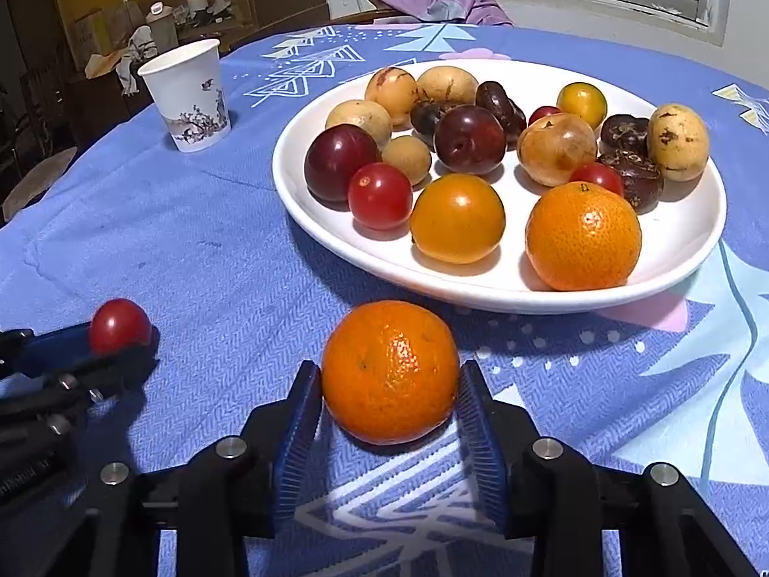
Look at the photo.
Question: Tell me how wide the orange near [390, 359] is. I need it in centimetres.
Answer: Edge to edge, the orange near [390, 359] spans 4.1cm.

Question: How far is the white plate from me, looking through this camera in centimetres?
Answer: From where the picture was taken, the white plate is about 16.7cm away.

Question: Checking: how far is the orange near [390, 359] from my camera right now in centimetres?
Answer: As far as I can tell, the orange near [390, 359] is 11.1cm from the camera.

